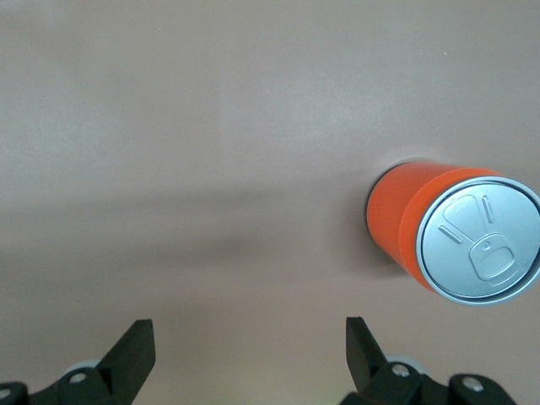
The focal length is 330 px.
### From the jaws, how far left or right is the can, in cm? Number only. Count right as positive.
23.9

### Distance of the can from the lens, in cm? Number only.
39.3

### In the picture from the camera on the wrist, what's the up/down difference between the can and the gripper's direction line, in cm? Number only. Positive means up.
0.6

